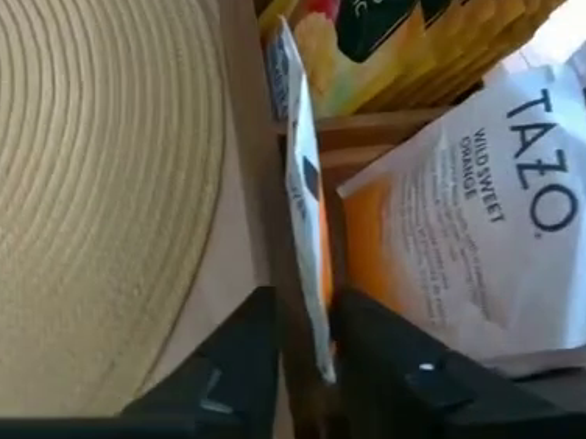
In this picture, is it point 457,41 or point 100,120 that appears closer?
point 457,41

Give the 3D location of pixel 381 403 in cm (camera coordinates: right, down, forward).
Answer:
(1.4, 2.9, 8.0)

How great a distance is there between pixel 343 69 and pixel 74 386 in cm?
12.3

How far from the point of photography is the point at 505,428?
0.049m

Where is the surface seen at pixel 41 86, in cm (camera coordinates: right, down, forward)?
(-9.5, -5.1, 18.9)

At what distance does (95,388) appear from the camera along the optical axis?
0.150 metres

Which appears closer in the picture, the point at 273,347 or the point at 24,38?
the point at 273,347

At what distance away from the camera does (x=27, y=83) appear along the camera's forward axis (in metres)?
0.189

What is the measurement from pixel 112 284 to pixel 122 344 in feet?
0.066

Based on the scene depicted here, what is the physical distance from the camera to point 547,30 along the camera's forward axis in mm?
225

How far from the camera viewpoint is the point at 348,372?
0.096m

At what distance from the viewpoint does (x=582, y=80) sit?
11.5cm

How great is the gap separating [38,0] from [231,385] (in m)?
0.203

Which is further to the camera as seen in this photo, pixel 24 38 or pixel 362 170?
pixel 24 38

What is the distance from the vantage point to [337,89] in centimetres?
14.6

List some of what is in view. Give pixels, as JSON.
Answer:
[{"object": "white-and-orange tea sachet", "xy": [301, 184]}]

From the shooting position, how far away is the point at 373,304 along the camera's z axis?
0.097m

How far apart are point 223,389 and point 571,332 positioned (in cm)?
6.3
